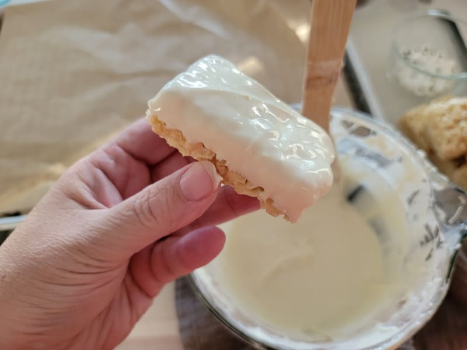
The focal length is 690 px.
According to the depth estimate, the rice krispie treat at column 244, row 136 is 10.7 inches from the camera.
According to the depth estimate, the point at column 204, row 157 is 11.1 inches from the camera.
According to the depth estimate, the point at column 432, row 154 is 15.6 inches from the camera.
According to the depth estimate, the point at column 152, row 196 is 11.1 inches from the camera.
